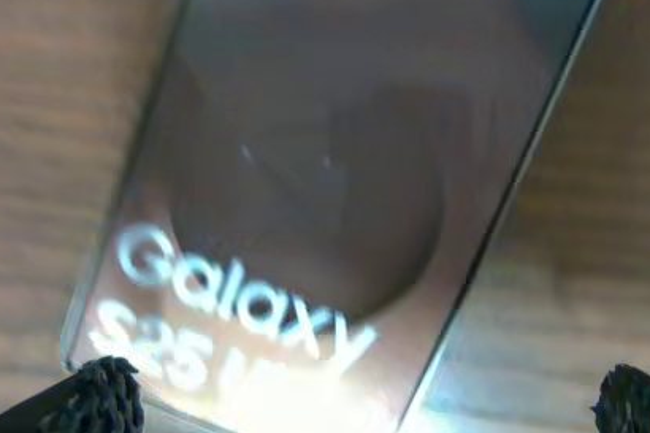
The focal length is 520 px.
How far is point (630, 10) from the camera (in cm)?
10.9
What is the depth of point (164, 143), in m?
0.114
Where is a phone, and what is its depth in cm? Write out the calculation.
Location: (373, 45)
Opposite edges: (163, 68), (499, 217)
Size in pixels = √((499 - 163)² + (217 - 68)²) = 368 px
Real size ≈ 8.1 cm
Depth = focal length × real size / size in pixels = 520 × 8.1 / 368 = 11.4 cm
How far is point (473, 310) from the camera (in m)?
0.119
